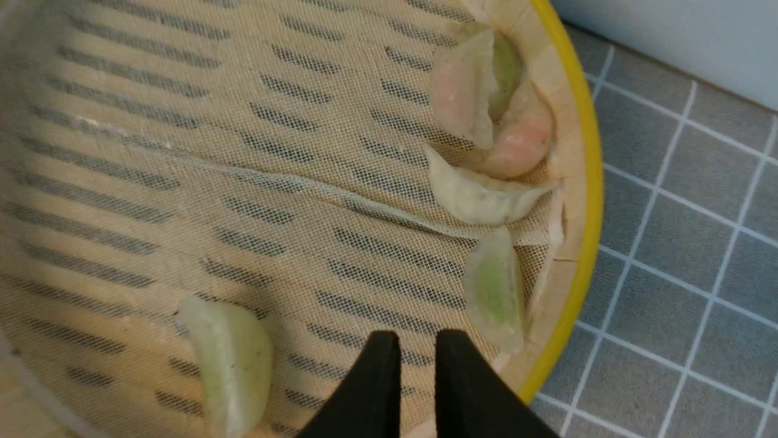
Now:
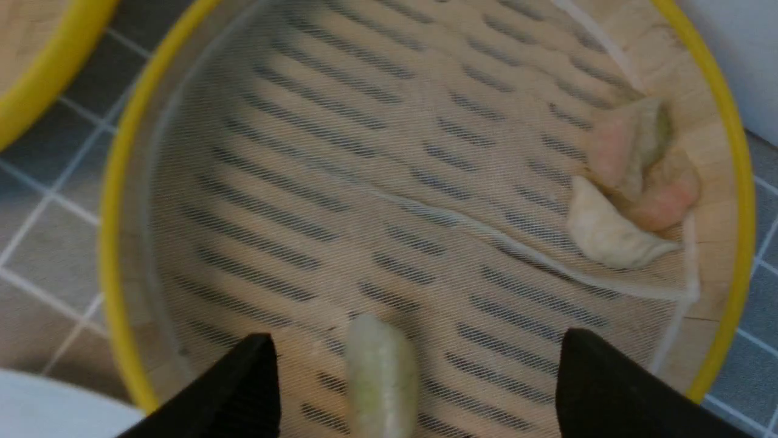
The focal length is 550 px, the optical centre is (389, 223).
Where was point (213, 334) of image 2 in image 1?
[48, 331]
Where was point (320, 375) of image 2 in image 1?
[171, 361]
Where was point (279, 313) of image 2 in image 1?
[117, 302]
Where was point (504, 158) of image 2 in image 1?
[342, 111]
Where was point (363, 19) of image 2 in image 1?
out of view
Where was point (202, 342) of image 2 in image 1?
[36, 340]
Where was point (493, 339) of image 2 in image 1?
[353, 303]
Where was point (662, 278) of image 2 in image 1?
[529, 216]
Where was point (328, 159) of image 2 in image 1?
[149, 135]
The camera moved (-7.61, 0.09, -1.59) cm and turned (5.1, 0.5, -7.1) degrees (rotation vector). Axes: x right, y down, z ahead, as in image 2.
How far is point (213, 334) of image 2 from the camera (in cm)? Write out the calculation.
Match in image 1: (48, 331)
Lens distortion: small
Without the rotation = (48, 331) rotated by (-5.1, -0.5, 7.1) degrees = (21, 339)
Parallax in x = 21 - 213 = -192 px
Pixels from centre = 21 - 389 = -368 px
Depth = (focal length * move right - pixels from centre * move ahead) / parallax = (550 * (-7.61) - (-368) * (-1.59)) / (-192) = (-4185.5 - 585.12) / (-192) = -4770.62 / (-192) = 24.8 cm
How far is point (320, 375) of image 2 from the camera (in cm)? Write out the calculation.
Match in image 1: (171, 361)
Lens distortion: small
Without the rotation = (171, 361) rotated by (-5.1, -0.5, 7.1) degrees = (141, 385)
Parallax in x = 141 - 320 = -179 px
Pixels from centre = 141 - 389 = -248 px
Depth = (focal length * move right - pixels from centre * move ahead) / parallax = (550 * (-7.61) - (-248) * (-1.59)) / (-179) = (-4185.5 - 394.32) / (-179) = -4579.82 / (-179) = 25.6 cm
